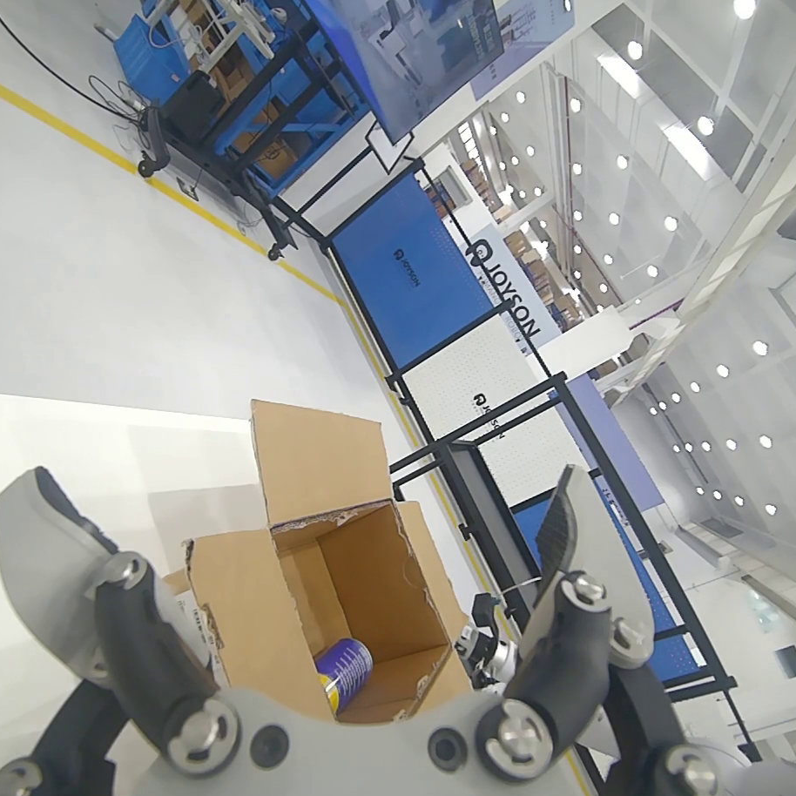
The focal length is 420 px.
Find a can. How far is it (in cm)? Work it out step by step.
Pixel: (344, 667)
Edge pixels: (323, 653), (359, 689)
Span in the image = √((359 - 323)² + (689 - 653)²) = 51 px
Physical span ≈ 6.3 cm
Depth = focal length · physical span / span in the image = 420 · 6.3 / 51 = 51.9 cm
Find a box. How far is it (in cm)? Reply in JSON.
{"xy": [344, 559], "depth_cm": 67.4}
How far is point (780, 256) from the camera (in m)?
3.511
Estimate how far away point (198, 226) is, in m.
2.181
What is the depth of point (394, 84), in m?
2.324
